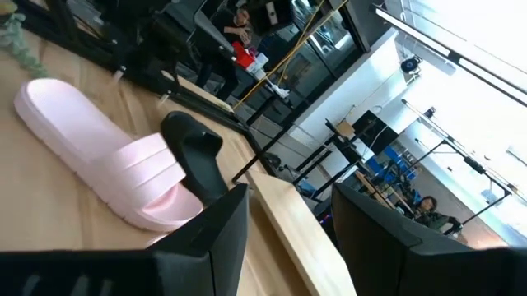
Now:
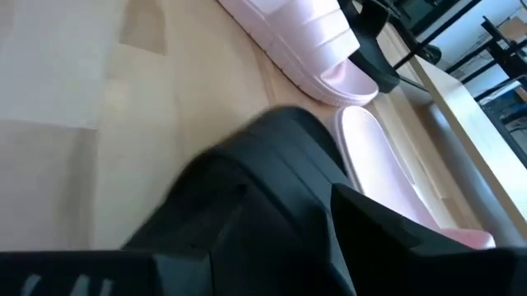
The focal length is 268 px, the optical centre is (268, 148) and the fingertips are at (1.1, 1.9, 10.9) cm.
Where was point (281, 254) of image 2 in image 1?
out of view
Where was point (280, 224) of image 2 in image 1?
out of view
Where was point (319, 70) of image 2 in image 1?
[140, 204]
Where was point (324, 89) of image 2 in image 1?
[145, 219]
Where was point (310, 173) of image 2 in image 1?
out of view
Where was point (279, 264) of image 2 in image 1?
out of view
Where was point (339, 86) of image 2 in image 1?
[161, 215]
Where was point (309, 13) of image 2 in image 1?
[130, 160]
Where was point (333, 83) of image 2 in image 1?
[155, 212]
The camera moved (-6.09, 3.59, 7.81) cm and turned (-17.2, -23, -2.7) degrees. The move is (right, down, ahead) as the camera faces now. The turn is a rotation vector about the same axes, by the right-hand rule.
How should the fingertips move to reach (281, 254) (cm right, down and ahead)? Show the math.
Same point in image 1: out of view, so can't triangulate
Estimated depth ≈ 9.3 cm
Right of the camera = (x - centre x) · depth / focal length = (281 - 268) · 9.3 / 268 = 0.5 cm
Down from the camera = (y - centre y) · depth / focal length = (254 - 148) · 9.3 / 268 = 3.7 cm
Offset = (right, down, depth) - fingertips = (0.5, 3.7, 9.3) - (1.1, 1.9, 10.9) = (-0.6, 1.8, -1.6) cm
Between the fingers? maybe
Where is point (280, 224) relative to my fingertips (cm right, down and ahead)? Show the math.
Same point in image 1: out of view, so can't triangulate
Estimated depth ≈ 9.5 cm
Right of the camera = (x - centre x) · depth / focal length = (280 - 268) · 9.5 / 268 = 0.4 cm
Down from the camera = (y - centre y) · depth / focal length = (224 - 148) · 9.5 / 268 = 2.7 cm
Offset = (right, down, depth) - fingertips = (0.4, 2.7, 9.5) - (1.1, 1.9, 10.9) = (-0.7, 0.8, -1.4) cm
Between the fingers? yes
